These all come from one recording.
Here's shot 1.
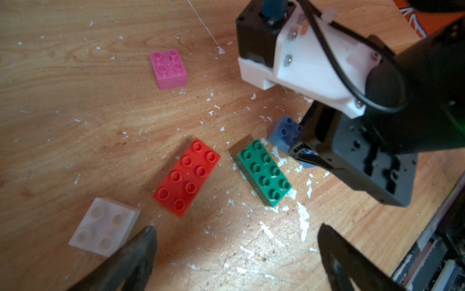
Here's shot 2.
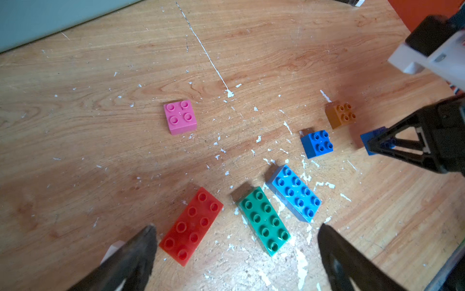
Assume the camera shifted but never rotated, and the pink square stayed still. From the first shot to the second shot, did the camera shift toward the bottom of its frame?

No

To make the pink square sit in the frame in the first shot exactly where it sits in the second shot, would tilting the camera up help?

Yes

